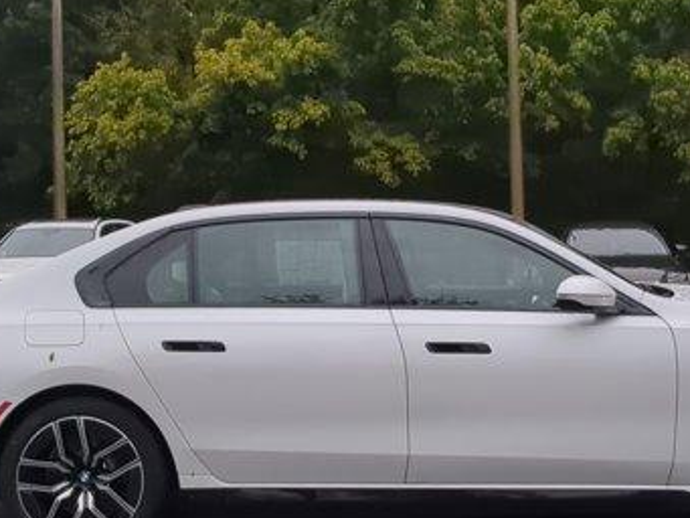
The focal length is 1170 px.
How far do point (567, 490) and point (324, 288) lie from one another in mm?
1374

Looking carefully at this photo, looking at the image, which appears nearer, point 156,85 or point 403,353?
point 403,353

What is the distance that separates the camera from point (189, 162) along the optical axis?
80.8 ft

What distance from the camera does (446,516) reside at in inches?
227

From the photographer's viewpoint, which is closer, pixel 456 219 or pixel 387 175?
pixel 456 219

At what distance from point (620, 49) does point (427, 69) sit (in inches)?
147

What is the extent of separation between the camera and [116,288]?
208 inches

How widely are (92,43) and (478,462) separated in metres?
26.3

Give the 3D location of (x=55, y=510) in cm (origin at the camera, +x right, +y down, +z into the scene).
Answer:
(-125, 109, 513)

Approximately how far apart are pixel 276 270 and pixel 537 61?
56.2ft

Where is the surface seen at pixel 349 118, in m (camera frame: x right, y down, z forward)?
(0.09, -2.71, 22.62)

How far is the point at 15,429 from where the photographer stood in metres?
5.17

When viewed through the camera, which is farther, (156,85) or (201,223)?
(156,85)

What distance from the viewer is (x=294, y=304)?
5.16 m

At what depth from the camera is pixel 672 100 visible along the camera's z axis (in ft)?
68.3

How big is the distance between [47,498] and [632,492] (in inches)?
99.5

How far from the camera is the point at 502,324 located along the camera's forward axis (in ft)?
16.4

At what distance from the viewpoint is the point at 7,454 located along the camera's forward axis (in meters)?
5.16

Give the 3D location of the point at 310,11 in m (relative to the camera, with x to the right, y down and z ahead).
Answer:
(-0.68, -4.96, 23.53)

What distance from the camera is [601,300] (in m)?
4.86

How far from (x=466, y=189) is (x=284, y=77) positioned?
6.23 meters
